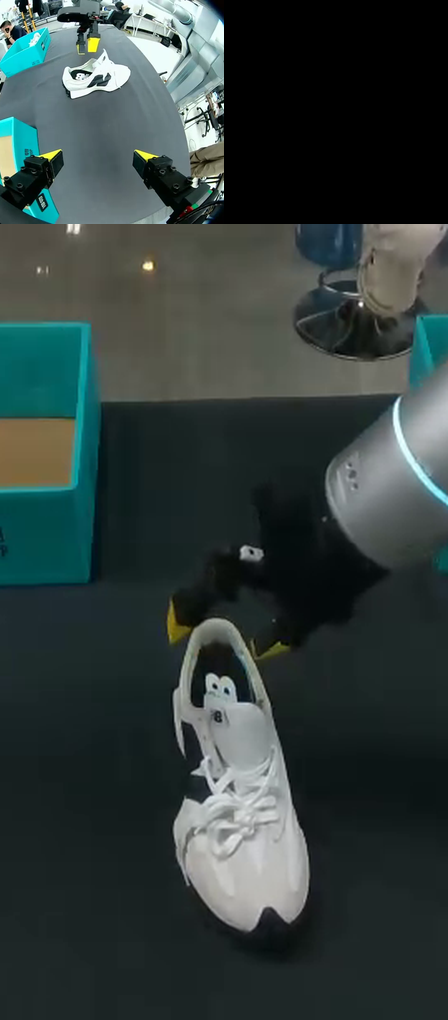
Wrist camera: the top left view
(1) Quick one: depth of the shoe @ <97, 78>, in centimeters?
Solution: It's 33.2 cm away.
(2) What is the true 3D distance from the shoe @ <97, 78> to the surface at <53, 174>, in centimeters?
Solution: approx 32.0 cm
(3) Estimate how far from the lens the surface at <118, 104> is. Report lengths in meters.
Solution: 0.388 m or so.
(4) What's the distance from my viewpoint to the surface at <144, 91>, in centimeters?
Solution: About 44.1 cm from the camera.
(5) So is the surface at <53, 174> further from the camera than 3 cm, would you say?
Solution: Yes
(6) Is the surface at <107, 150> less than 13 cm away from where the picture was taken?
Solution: No
